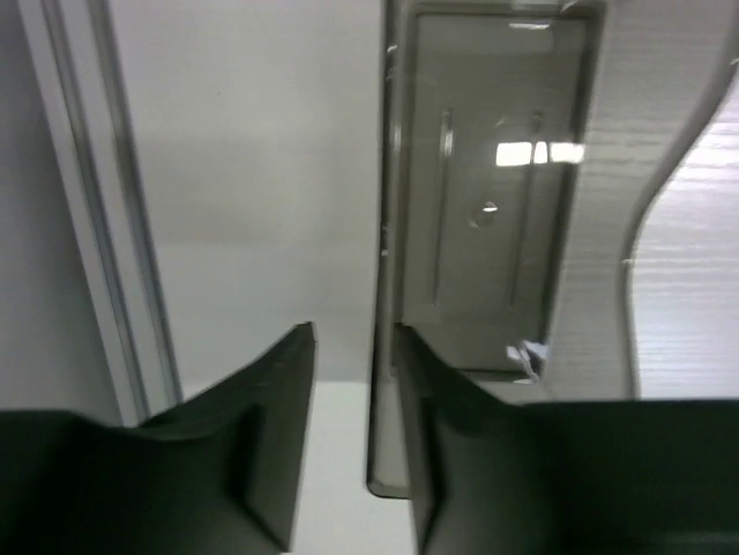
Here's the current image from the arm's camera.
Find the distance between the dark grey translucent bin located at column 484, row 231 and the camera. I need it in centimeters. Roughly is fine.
17 cm
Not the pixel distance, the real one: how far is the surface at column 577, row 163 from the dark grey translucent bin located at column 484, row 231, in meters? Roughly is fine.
0.04 m
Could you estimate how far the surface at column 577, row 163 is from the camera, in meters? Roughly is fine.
0.16 m
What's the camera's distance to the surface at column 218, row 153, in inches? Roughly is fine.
7 in
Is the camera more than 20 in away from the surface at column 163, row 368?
No
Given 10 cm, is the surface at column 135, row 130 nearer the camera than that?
No
